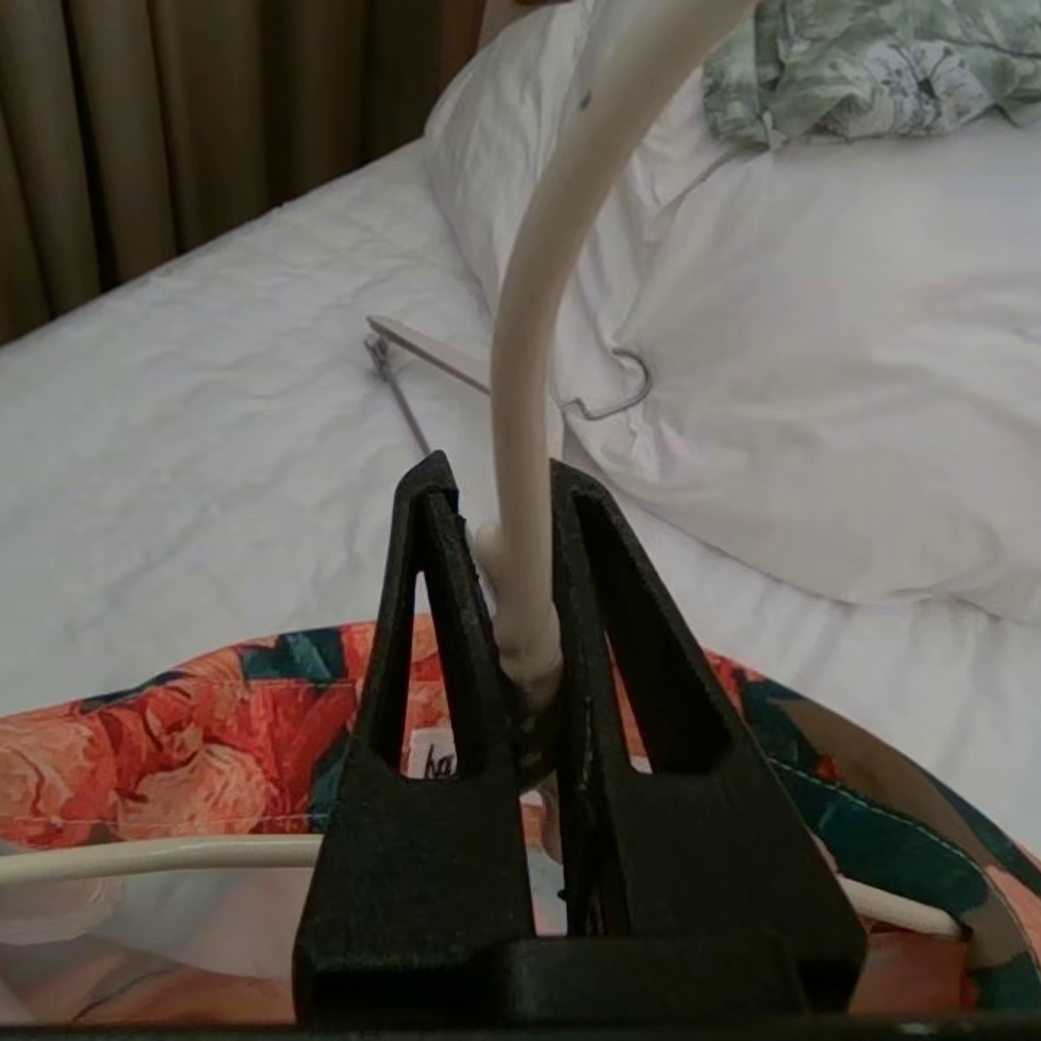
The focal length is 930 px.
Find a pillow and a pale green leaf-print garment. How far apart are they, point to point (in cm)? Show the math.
Pillow: pixel (994, 330), depth ≈ 77.4 cm
Pale green leaf-print garment: pixel (840, 70), depth ≈ 77.8 cm
Offset in the image plane ≈ 25.4 cm
Depth offset = 77.8 - 77.4 = 0.4 cm
Straight-line distance = sqrt(offset in the image plane^2 + depth offset^2) = sqrt(25.4^2 + 0.4^2) = 25.4 cm
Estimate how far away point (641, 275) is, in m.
0.909
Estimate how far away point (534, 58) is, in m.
1.095
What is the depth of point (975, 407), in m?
0.773
